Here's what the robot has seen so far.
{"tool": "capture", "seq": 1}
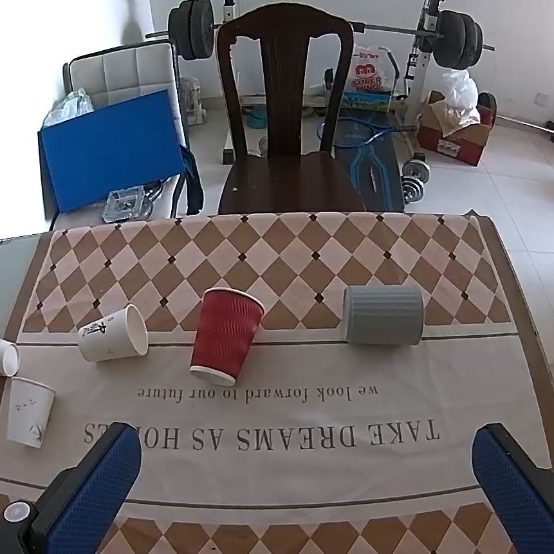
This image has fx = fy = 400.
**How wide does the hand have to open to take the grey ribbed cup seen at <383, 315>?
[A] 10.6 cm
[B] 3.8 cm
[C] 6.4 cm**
A

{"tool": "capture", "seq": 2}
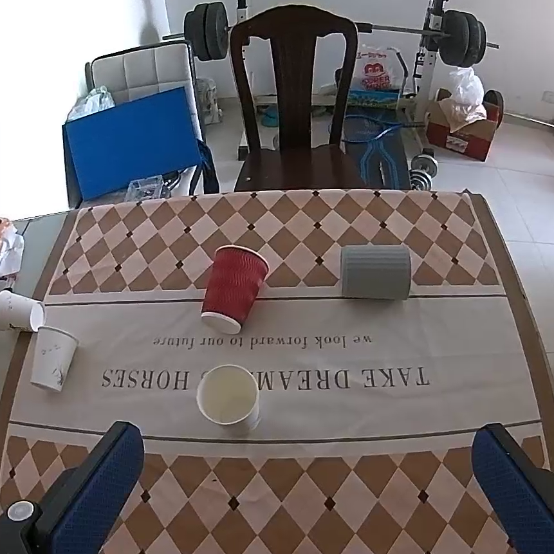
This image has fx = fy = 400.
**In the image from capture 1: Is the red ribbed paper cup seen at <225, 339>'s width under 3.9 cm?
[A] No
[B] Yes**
A

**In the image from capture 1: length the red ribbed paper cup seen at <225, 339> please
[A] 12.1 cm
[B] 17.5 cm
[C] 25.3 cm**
A

